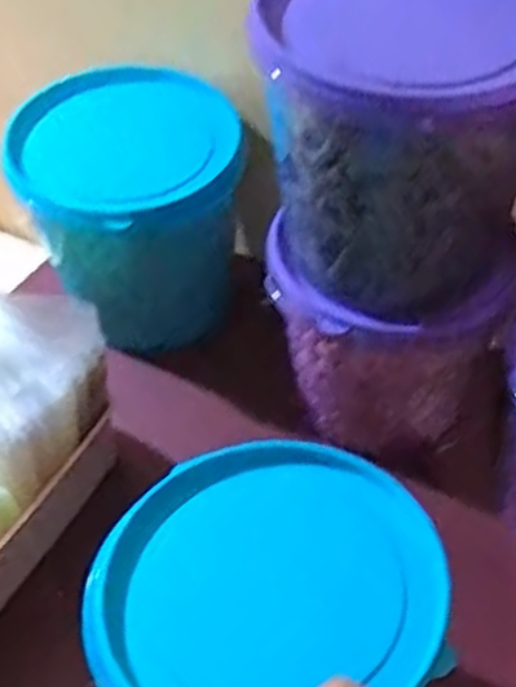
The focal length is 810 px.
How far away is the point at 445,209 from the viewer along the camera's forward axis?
0.57 meters

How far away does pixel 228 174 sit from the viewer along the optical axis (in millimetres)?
767

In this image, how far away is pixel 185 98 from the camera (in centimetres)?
79.1

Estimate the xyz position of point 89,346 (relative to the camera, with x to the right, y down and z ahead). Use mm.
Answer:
(-132, 6, 671)

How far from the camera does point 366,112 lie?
509 mm

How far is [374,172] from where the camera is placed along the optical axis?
0.54 meters

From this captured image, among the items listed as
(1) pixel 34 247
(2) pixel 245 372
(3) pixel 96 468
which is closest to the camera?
(3) pixel 96 468

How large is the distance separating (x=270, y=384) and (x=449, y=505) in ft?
1.04

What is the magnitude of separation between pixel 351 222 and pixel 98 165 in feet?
0.94

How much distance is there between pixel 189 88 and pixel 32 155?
0.495 ft

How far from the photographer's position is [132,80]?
806 mm

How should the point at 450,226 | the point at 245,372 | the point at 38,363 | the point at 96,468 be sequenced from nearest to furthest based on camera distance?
the point at 450,226 < the point at 38,363 < the point at 96,468 < the point at 245,372

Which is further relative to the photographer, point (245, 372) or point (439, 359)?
point (245, 372)

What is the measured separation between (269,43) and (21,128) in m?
0.32

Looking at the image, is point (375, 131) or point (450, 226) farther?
point (450, 226)

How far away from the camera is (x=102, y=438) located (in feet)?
2.39

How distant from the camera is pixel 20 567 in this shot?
647 millimetres

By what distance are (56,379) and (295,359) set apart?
0.666 ft

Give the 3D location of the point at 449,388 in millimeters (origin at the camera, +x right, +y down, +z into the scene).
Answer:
(166, 39, 697)

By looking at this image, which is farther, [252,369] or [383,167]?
[252,369]

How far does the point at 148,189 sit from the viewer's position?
2.388 ft

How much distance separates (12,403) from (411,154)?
34.6 cm

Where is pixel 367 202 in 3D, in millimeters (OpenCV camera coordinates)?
(74, -90, 559)
